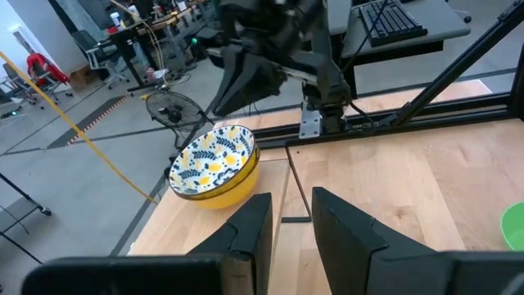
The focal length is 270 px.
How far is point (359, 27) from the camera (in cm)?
94.8
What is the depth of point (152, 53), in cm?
410.8
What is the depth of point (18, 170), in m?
3.190
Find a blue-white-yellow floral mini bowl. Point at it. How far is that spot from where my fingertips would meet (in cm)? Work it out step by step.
Where the fingertips would meet: pixel (288, 196), depth ≈ 11.0 cm
Blue-white-yellow floral mini bowl: pixel (214, 174), depth ≈ 36.6 cm
Ahead = object depth − fingertip depth = 36.6 − 11.0 = 25.6 cm
Right of the fingertips ≈ -7.9 cm
Down from the fingertips ≈ 1.5 cm
Total distance = √(ahead² + right² + down²) = √(25.6² + (-7.9)² + 1.5²) = 26.8 cm
